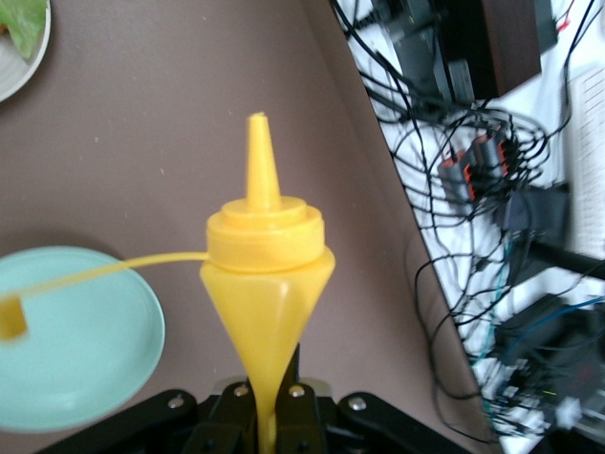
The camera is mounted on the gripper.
How far from the camera would you say the mint plate @ x=74, y=343 is?
402 millimeters.

How far from the camera would you say point x=32, y=361 is?
388 millimeters.

How far from the camera would you say point x=462, y=95 is?
478 millimeters.

How far from the camera would you say the bottle @ x=267, y=285 is?
114 millimeters.

How far from the camera would you say point x=511, y=258 is?
682 millimeters.

